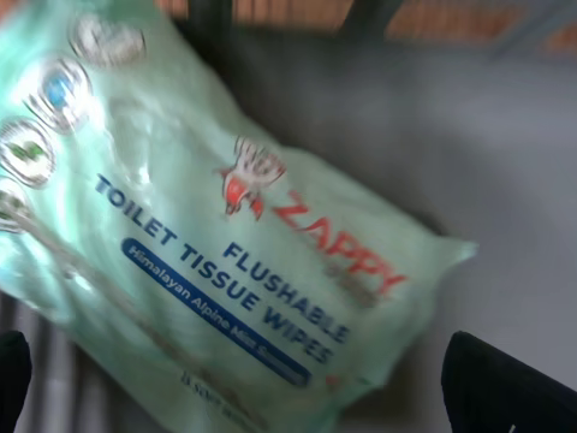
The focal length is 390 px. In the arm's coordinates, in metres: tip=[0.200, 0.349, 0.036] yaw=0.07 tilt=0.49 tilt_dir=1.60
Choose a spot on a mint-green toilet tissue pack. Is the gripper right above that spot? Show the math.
Mint-green toilet tissue pack: pixel (236, 277)
Where the gripper would land: (226, 356)
Error right in the picture ≈ 0.001 m
Error up in the picture ≈ 0.021 m
Picture right, in the arm's axes = (cos(yaw), sin(yaw)) = (cos(0.07), sin(0.07)) = (0.998, 0.070)
Picture up, in the arm's axes = (-sin(yaw), cos(yaw)) = (-0.070, 0.998)
Move = error right · picture right + error up · picture up = 0.001 · (0.998, 0.070) + 0.021 · (-0.070, 0.998) = (0.000, 0.021) m
New position = tip + move = (0.200, 0.349) + (0.000, 0.021) = (0.200, 0.370) m
Distance to move = √(0.000² + 0.021²) = 0.021 m
Lined up (within 0.02 m)? 0.021 ≥ 0.02, so no
